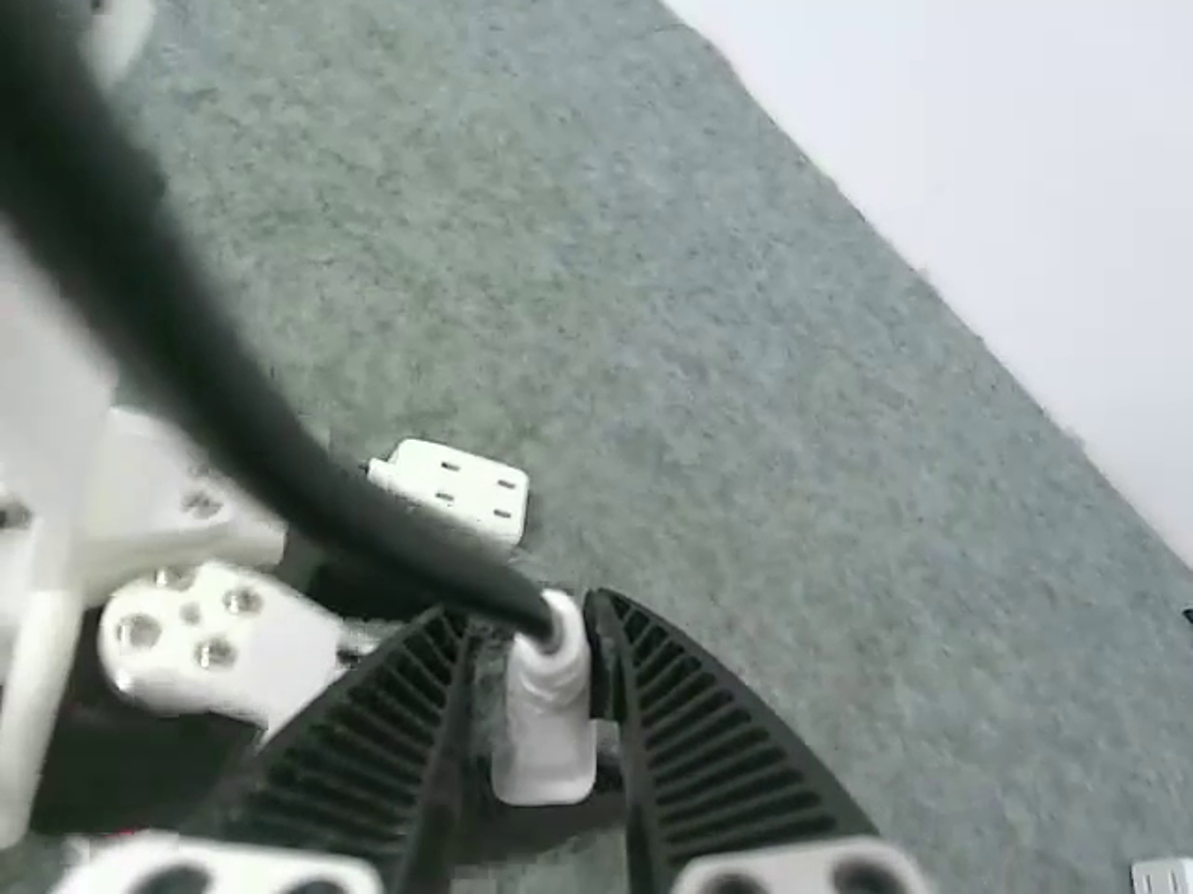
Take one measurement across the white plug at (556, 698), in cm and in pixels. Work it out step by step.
Actual span ≈ 1.2 cm
Opposite edges: (504, 696), (589, 700)
Apparent span = √((589 − 504)² + (700 − 696)²) = 85 px
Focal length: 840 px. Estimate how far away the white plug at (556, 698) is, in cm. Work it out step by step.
Depth = focal length × actual span ÷ apparent span = 840 × 1.2 ÷ 85 = 11.9 cm
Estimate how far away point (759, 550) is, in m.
0.350
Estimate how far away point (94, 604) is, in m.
0.129
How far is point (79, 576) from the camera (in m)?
0.125
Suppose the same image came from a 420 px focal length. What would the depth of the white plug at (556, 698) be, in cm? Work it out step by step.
Depth = focal length × actual span ÷ apparent span = 420 × 1.2 ÷ 85 = 5.9 cm
